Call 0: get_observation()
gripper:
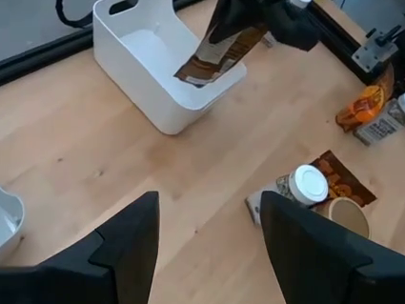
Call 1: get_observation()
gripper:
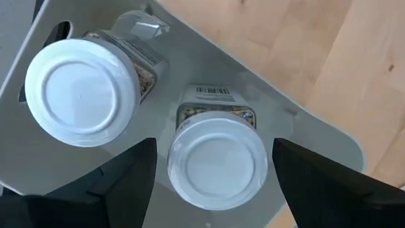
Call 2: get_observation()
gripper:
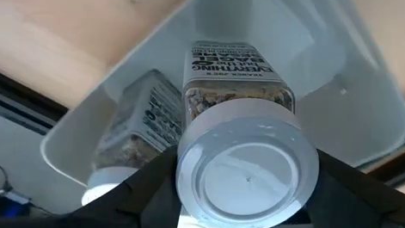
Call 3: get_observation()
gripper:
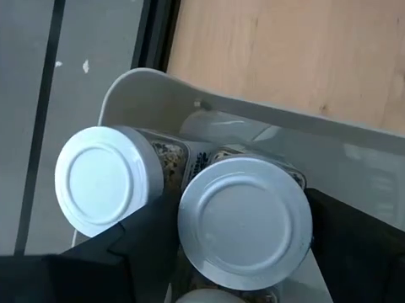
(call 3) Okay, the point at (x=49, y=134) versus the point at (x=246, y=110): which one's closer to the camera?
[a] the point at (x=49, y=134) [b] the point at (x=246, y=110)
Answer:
b
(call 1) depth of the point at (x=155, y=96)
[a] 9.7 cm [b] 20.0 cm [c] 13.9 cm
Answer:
b
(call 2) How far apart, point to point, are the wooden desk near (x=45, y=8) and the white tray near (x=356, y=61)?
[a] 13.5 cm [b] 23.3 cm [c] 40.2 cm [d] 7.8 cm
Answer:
b
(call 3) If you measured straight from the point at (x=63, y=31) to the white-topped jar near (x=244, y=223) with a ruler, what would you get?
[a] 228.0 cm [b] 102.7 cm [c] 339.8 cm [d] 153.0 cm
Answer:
d
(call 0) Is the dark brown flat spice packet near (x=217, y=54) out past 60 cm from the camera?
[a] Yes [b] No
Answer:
b
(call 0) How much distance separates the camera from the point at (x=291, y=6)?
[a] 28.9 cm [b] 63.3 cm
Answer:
a
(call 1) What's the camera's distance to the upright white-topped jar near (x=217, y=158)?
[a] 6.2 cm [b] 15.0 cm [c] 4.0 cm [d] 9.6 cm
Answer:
d
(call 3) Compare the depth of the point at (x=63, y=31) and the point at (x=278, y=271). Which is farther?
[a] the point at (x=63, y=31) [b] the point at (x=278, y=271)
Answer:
a
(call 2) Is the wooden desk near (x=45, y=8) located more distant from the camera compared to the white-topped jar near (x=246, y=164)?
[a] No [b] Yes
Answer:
b
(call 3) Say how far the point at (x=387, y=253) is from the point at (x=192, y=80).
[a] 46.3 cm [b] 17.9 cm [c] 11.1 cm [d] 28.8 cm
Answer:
b
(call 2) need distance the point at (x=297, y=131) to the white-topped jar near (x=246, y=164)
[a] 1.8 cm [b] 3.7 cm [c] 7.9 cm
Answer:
a
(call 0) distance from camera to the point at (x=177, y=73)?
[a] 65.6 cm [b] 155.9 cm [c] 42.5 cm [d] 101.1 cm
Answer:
c
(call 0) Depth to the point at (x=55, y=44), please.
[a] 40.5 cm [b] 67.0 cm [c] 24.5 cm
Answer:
a
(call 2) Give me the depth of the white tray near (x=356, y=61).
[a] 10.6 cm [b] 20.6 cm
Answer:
b
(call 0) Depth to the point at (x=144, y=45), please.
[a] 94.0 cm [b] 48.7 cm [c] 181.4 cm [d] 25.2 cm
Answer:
b
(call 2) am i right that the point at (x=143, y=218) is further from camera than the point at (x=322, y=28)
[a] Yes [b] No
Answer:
b
